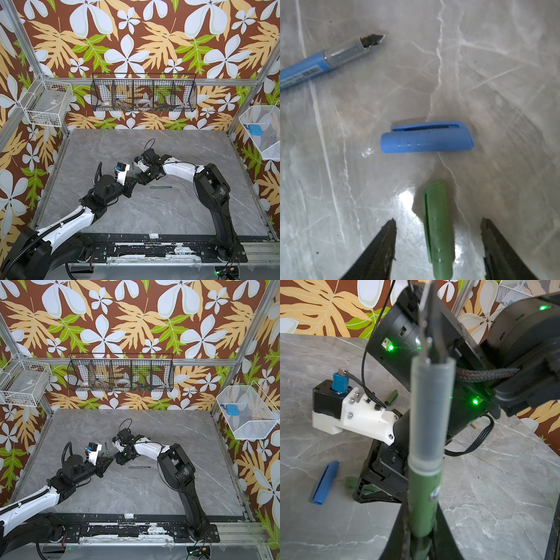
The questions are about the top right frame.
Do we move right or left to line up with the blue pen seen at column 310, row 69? Left
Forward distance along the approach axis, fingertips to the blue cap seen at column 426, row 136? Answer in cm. 2.4cm
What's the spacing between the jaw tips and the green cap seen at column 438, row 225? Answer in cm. 0.3cm
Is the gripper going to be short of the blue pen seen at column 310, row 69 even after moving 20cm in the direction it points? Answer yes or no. No
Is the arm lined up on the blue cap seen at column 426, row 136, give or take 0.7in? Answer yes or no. No
